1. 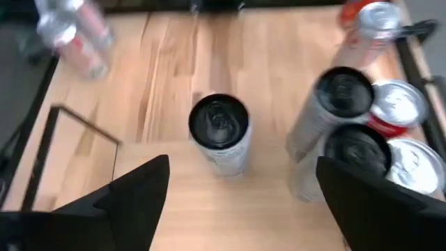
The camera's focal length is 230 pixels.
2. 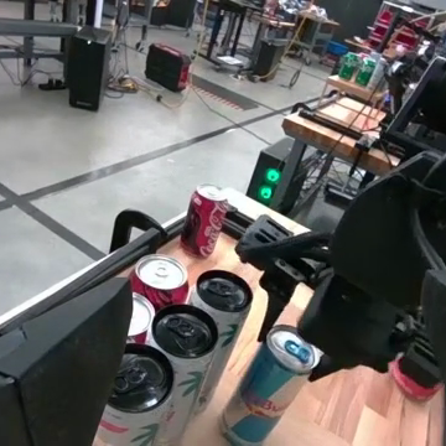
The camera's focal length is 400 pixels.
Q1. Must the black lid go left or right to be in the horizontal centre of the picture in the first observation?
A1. left

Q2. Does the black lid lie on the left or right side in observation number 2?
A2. left

